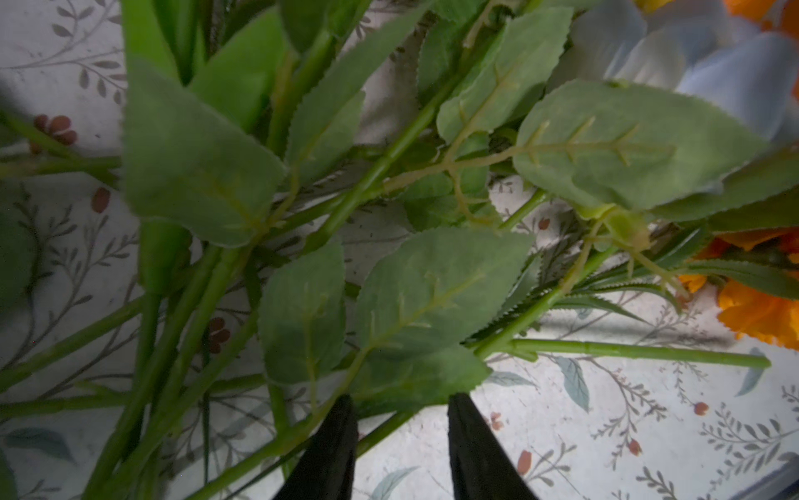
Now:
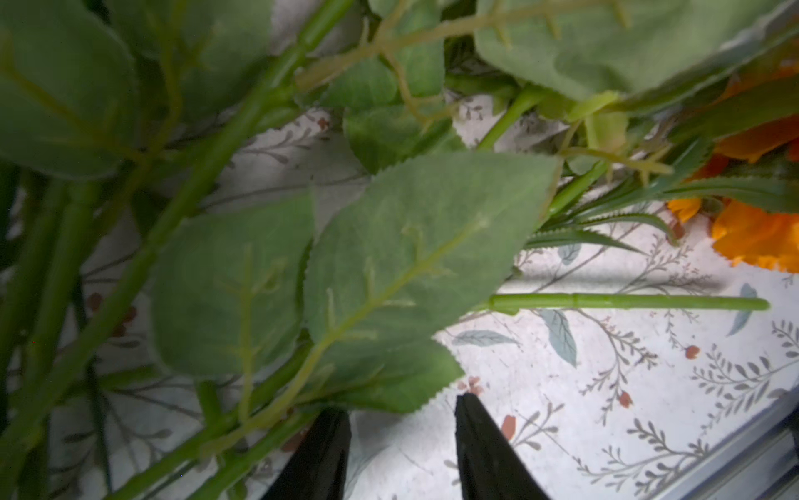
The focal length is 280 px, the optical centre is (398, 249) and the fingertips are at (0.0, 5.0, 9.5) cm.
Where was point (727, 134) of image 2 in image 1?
[724, 231]
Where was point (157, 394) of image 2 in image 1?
[238, 403]
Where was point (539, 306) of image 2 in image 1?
[555, 352]
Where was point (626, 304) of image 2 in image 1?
[633, 354]
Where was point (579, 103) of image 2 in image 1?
[590, 208]
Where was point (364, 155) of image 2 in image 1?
[417, 222]
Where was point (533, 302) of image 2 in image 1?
[549, 347]
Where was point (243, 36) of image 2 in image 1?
[337, 135]
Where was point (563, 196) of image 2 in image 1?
[587, 267]
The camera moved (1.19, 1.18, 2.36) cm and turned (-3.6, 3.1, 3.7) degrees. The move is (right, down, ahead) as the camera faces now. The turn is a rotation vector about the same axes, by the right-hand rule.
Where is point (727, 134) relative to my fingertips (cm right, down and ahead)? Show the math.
Same point in image 1: (724, 231)
Lens distortion: small, but non-square pixels can throw off triangulation
Depth by eye ≈ 10.2 cm
Right of the camera ≈ 12.0 cm
Down from the camera ≈ -3.9 cm
Offset = (right, down, depth) - fingertips = (12.0, -3.9, 10.2) - (0.0, 5.0, 9.5) = (12.0, -8.9, 0.7) cm
Between the fingers? no
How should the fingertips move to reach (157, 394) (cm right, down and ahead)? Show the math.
Same point in image 1: (238, 403)
Lens distortion: small
Without the rotation = (238, 403) rotated by (3.6, -3.1, -3.7) degrees = (233, 396)
Parallax in x = 233 - 157 = 76 px
Pixels from centre = 233 - 398 = -165 px
Depth = (focal length × move right - pixels from centre × move ahead) / parallax = (280 × 1.19 - (-165) × 2.36) / 76 = (333.2 - (-389.4)) / 76 = 722.6 / 76 = 9.5 cm
Right of the camera ≈ -8.2 cm
Down from the camera ≈ 4.6 cm
Offset = (right, down, depth) - fingertips = (-8.2, 4.6, 9.5) - (0.0, 5.0, 9.5) = (-8.2, -0.4, 0.0) cm
Between the fingers? no
